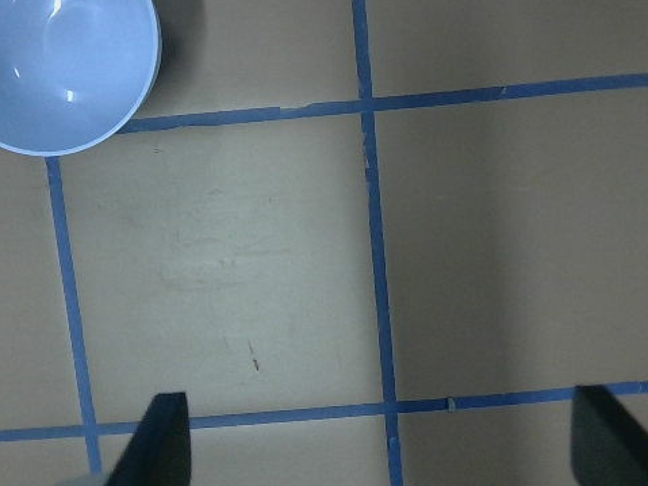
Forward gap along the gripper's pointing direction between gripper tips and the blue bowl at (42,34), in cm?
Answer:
~30.7 centimeters
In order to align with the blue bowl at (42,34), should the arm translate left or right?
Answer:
Left
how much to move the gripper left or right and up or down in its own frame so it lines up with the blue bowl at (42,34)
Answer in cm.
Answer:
22.0 centimeters left, then 12.7 centimeters up
